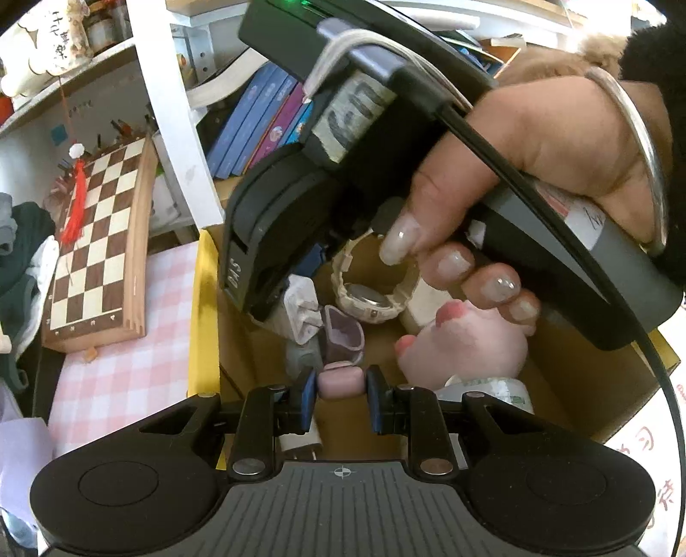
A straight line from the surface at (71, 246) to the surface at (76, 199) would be 6.9 centimetres long.
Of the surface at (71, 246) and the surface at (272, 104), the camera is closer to the surface at (71, 246).
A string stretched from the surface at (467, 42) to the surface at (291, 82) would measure 29.5 centimetres.
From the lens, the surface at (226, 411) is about 9.0 centimetres away.
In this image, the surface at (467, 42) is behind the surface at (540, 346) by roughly 13.7 centimetres.
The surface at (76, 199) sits 29.8 centimetres from the camera.
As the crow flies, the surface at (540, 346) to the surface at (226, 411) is 24.3 centimetres.
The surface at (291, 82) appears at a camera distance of 37.4 centimetres.
